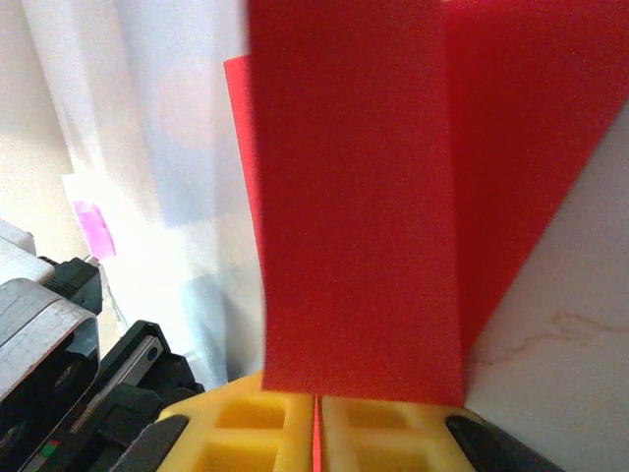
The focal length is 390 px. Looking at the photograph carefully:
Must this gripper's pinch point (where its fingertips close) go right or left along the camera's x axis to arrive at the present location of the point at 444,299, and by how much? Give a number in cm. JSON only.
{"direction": "right", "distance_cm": 1.8}

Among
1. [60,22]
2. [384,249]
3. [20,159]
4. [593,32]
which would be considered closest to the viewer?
[593,32]

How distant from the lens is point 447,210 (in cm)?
5.2

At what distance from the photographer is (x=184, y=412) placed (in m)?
0.065

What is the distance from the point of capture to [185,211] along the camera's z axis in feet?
0.548

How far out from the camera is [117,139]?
0.248 metres

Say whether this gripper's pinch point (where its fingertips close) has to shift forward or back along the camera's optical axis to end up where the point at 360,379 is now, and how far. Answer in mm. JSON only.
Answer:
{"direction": "back", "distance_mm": 27}

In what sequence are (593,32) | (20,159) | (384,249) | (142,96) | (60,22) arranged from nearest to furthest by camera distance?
(593,32)
(384,249)
(142,96)
(60,22)
(20,159)

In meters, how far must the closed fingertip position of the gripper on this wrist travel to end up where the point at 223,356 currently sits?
0.103

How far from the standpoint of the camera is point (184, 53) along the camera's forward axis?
0.393 ft

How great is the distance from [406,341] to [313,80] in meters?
0.042

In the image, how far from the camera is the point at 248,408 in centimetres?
7.2

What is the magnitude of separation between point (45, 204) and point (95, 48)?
1.654 ft

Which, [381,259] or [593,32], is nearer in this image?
[593,32]

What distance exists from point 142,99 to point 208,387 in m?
0.164

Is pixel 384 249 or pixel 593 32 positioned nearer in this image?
pixel 593 32

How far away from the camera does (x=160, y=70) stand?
0.467 ft

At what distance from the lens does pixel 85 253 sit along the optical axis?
674mm

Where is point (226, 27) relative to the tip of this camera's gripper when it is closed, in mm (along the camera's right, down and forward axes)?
(-22, -85, 0)

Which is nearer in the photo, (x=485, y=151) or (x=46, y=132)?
(x=485, y=151)

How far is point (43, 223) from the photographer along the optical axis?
0.627m

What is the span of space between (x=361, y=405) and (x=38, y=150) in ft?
2.318

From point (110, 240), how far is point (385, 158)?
45.7cm

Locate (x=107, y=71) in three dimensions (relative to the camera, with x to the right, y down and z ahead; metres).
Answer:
(-0.116, -0.093, 0.216)

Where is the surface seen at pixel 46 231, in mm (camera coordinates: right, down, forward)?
(-439, -7, 632)

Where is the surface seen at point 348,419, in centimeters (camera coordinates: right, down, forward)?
(0.6, 3.1, 6.4)

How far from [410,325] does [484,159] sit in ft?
0.090
